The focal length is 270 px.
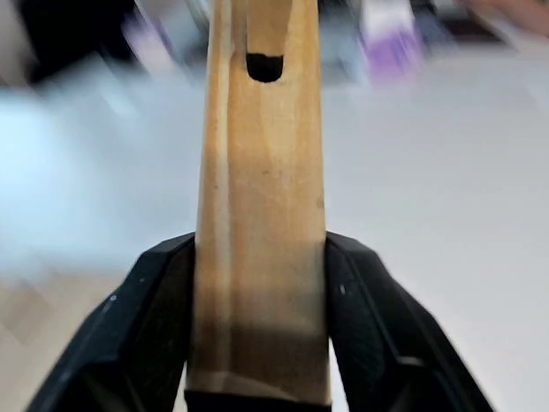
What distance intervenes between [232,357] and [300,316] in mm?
23

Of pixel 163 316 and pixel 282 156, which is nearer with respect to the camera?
pixel 163 316

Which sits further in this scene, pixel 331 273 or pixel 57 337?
pixel 57 337

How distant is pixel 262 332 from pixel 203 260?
0.093ft

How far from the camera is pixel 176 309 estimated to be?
70mm

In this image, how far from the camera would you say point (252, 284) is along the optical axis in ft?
0.264

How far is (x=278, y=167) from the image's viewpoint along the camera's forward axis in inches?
3.65

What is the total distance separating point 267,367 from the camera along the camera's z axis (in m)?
0.074

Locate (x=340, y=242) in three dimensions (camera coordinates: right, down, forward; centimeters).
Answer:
(2.1, 1.1, 8.3)

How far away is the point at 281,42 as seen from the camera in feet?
0.322

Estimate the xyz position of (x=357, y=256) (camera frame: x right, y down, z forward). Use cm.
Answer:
(2.2, 1.4, 7.2)

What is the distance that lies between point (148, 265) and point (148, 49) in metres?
0.893

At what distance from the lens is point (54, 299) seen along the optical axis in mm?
229

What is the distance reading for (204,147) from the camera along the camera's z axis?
9.6 centimetres

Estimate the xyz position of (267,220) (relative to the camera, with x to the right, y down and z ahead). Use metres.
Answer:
(-0.002, 0.005, 0.087)

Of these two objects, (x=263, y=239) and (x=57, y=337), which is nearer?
(x=263, y=239)

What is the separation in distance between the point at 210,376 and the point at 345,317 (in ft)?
0.136

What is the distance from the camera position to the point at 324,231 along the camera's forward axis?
0.088m

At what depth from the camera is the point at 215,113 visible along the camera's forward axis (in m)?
0.097

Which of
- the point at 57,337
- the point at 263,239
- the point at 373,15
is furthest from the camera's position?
the point at 373,15

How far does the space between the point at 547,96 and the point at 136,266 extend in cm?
68.7

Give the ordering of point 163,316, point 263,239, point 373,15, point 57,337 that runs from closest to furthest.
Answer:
1. point 163,316
2. point 263,239
3. point 57,337
4. point 373,15

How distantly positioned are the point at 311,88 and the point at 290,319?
0.081 m
